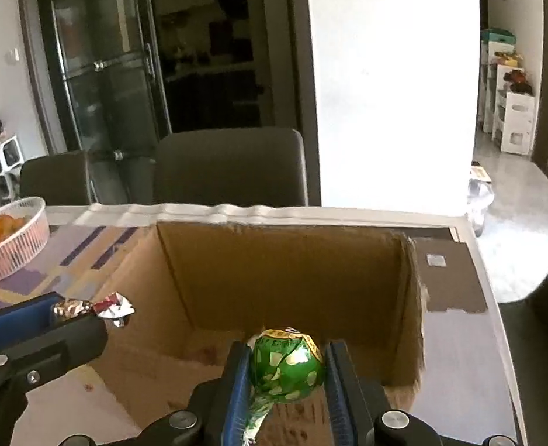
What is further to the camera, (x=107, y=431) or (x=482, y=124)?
(x=482, y=124)

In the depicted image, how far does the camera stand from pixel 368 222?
1.942ft

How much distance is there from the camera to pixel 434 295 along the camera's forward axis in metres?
0.418

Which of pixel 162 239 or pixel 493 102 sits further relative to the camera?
pixel 493 102

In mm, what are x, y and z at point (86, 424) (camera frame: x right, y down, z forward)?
(-201, 205, 298)

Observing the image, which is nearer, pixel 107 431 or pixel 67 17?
pixel 107 431

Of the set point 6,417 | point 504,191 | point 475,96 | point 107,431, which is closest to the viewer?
point 6,417

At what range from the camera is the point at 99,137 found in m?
1.811

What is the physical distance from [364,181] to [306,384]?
4.436 feet

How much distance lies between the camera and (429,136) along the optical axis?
1.226 meters

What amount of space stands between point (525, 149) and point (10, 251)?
3.712m

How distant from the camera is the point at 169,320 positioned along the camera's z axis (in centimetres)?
35.0

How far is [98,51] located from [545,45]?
3372 mm

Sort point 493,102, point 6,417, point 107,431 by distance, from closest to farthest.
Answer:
point 6,417 < point 107,431 < point 493,102

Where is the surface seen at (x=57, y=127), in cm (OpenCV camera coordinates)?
(-126.1, -58.1, 178.3)

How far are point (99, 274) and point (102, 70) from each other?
4.910 ft

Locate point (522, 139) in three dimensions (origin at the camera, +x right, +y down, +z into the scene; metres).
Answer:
(2.307, -0.839, 2.744)

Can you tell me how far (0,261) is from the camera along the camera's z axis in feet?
1.785

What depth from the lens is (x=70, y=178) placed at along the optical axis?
855 millimetres

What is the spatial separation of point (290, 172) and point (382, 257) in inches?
19.19

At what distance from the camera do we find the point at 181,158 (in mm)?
816

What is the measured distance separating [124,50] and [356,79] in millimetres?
1109

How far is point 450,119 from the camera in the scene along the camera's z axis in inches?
45.98
